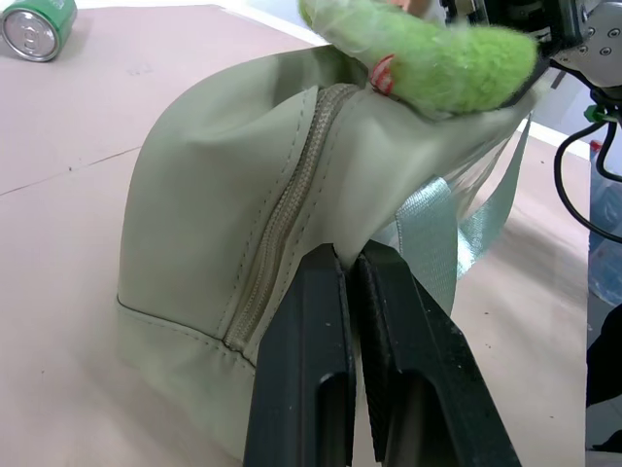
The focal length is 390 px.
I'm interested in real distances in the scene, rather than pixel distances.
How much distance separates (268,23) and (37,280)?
672mm

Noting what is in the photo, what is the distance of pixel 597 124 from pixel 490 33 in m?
0.274

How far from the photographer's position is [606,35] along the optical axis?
0.793 ft

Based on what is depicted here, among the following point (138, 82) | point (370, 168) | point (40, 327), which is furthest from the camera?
point (138, 82)

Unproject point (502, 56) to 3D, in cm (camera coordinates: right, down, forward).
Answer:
(4.7, -4.4, 9.5)

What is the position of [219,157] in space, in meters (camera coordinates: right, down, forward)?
(-0.026, -0.021, 0.105)

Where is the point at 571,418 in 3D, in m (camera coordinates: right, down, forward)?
(0.148, 0.108, 0.217)

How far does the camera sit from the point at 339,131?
97 millimetres

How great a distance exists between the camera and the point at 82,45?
0.427m

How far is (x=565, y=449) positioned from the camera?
202 mm

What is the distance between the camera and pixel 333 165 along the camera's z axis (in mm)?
98

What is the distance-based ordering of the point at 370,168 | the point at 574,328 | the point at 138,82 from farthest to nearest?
the point at 138,82
the point at 574,328
the point at 370,168

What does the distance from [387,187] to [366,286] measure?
0.028m

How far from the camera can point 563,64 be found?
26.4 cm

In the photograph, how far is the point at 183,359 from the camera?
13.5cm

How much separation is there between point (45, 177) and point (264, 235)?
227mm

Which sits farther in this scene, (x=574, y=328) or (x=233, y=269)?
(x=574, y=328)

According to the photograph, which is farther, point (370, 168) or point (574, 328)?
point (574, 328)

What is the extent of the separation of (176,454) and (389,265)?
5.27 inches

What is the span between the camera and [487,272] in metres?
0.300

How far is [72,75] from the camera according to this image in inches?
14.69

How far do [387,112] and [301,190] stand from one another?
30 millimetres

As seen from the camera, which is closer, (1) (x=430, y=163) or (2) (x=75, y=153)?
(1) (x=430, y=163)
